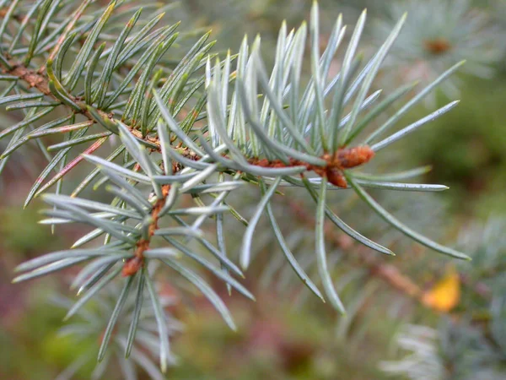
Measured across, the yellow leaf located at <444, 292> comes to 8 mm.
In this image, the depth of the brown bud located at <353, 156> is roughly 84 mm.
